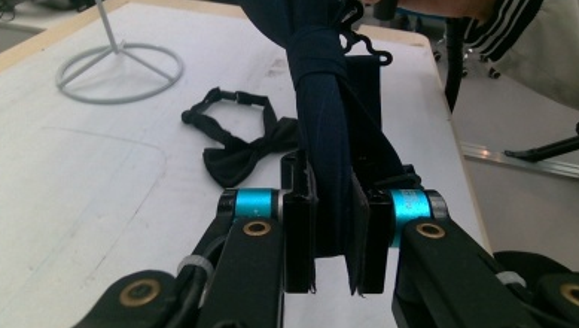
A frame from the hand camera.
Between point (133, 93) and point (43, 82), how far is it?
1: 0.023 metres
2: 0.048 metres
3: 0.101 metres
3
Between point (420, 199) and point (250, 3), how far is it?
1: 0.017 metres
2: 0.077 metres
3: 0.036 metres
2
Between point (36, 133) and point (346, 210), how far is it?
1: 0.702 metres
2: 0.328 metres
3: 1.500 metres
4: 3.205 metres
2
